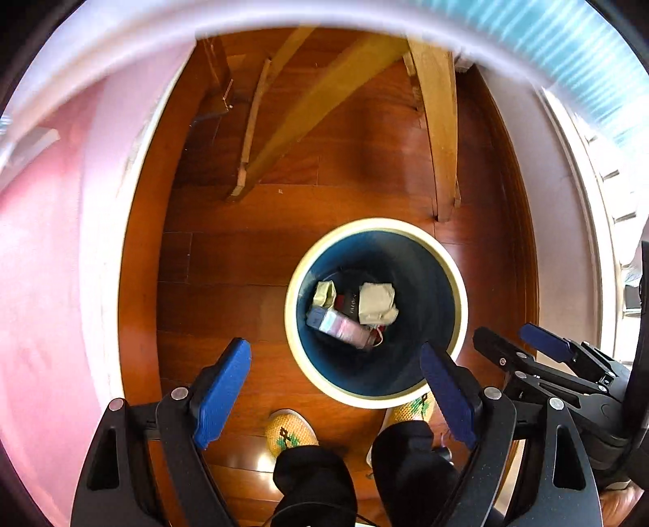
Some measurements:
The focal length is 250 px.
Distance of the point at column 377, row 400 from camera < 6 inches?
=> Nope.
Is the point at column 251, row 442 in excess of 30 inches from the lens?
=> Nope.
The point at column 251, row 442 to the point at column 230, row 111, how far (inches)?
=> ~35.0 inches.
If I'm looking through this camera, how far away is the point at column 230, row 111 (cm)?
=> ~54.3 centimeters.
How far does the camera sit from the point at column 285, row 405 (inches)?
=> ~20.5 inches.
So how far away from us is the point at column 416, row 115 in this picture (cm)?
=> ~62.0 centimeters.
